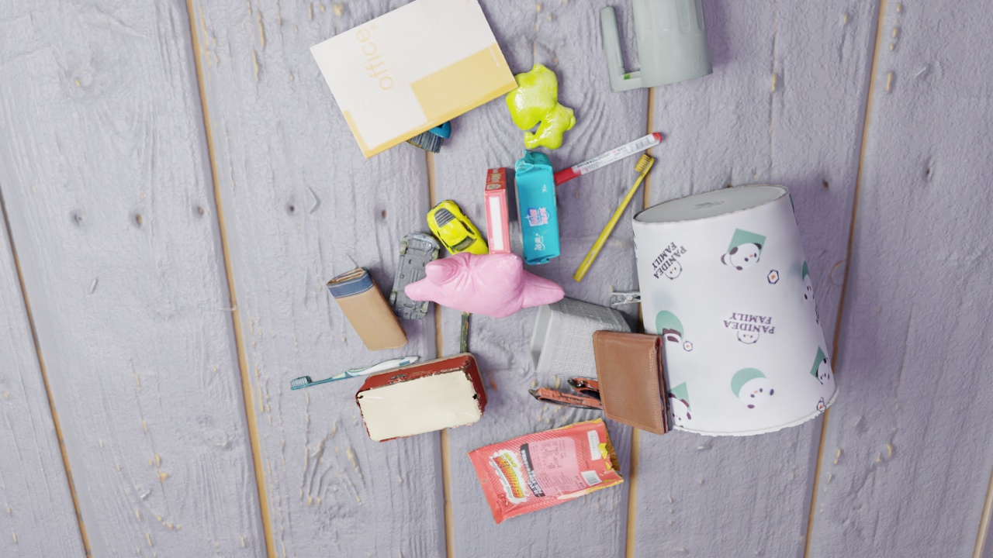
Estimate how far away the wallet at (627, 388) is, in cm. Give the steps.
Opposite edges: (627, 332), (635, 428)
Real span: about 11.8 cm
Span in pixels = sqrt((635 - 627)^2 + (428 - 332)^2) = 96 px
Focal length: about 710 px
Depth = focal length * real span / span in pixels = 710 * 11.8 / 96 = 87.3 cm
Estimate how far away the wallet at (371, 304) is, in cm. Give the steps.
Opposite edges: (344, 273), (391, 348)
Real span: about 11.9 cm
Span in pixels = sqrt((391 - 344)^2 + (348 - 273)^2) = 89 px
Depth = focal length * real span / span in pixels = 710 * 11.9 / 89 = 94.9 cm
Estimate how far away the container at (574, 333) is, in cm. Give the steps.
Opposite edges: (532, 331), (630, 331)
Real span: about 13.2 cm
Span in pixels = 630 - 532 = 98 px
Depth = focal length * real span / span in pixels = 710 * 13.2 / 98 = 95.6 cm
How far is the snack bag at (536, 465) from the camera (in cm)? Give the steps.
Opposite edges: (481, 487), (612, 445)
Real span: about 20.1 cm
Span in pixels = sqrt((612 - 481)^2 + (487 - 445)^2) = 138 px
Depth = focal length * real span / span in pixels = 710 * 20.1 / 138 = 103.4 cm
